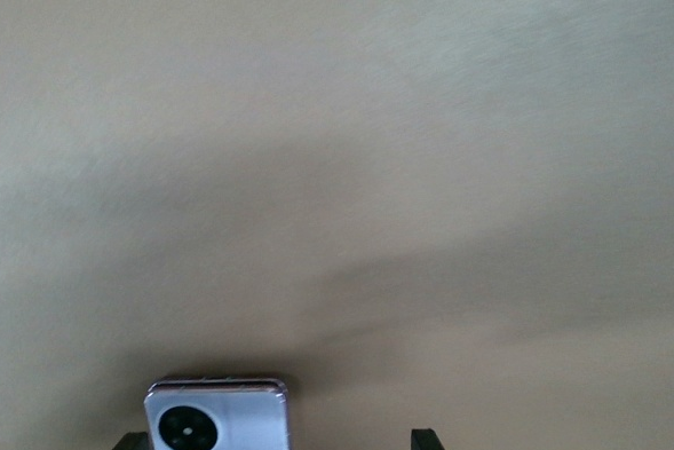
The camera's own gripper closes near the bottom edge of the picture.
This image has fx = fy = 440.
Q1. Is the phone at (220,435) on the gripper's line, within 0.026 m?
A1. Nope.

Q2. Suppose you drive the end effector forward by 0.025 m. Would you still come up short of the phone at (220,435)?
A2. Yep.

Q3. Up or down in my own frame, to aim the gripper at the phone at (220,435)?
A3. Down.

